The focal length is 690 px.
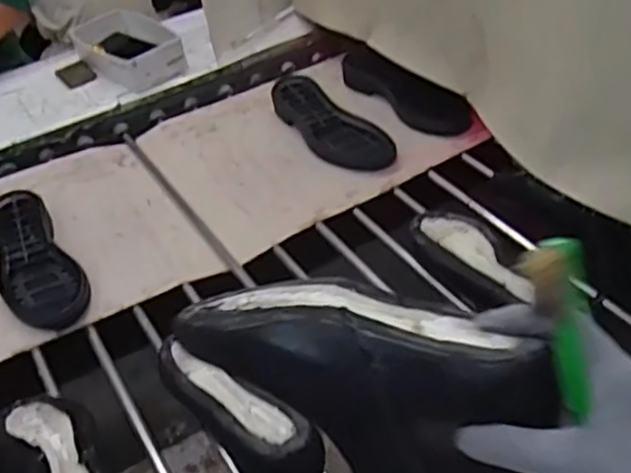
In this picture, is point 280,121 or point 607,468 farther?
point 280,121

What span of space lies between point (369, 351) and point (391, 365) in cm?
1.5

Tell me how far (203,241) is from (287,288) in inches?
17.29

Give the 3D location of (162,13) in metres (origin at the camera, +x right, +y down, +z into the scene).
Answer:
(-0.595, -0.869, 2.733)

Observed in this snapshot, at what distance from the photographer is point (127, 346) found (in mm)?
749

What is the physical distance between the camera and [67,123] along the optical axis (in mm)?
1077

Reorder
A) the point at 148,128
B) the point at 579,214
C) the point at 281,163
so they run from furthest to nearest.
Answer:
the point at 148,128, the point at 281,163, the point at 579,214

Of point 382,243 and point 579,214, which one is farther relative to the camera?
point 382,243

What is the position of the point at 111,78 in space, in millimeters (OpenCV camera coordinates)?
(-324, -252, 1117)

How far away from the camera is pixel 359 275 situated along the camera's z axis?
782 mm

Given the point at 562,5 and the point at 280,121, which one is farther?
the point at 280,121

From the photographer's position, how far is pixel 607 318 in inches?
27.20

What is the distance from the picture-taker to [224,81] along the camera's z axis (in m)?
1.15

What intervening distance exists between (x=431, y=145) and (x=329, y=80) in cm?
24.2

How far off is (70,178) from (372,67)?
0.47 m

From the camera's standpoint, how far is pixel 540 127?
2.443 ft

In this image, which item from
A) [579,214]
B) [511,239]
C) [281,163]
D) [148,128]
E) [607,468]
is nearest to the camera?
[607,468]

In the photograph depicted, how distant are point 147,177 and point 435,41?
0.44m

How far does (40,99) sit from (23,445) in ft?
2.30

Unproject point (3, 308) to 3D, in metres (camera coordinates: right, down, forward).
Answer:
(-0.357, 0.083, 0.793)

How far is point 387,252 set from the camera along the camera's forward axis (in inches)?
31.85

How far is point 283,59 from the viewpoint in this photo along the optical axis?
119.9 cm

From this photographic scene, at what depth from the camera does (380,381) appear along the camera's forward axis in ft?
1.20
